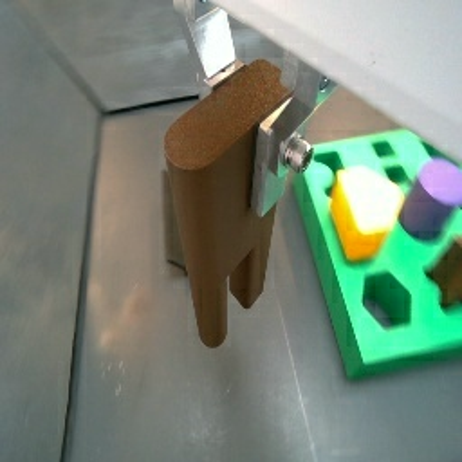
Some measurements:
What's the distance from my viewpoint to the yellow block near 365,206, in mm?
285 mm.

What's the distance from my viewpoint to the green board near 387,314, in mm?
332 mm.

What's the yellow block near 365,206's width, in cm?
I'd estimate 6.8 cm.

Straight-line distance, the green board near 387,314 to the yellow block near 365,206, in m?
approx 0.115 m

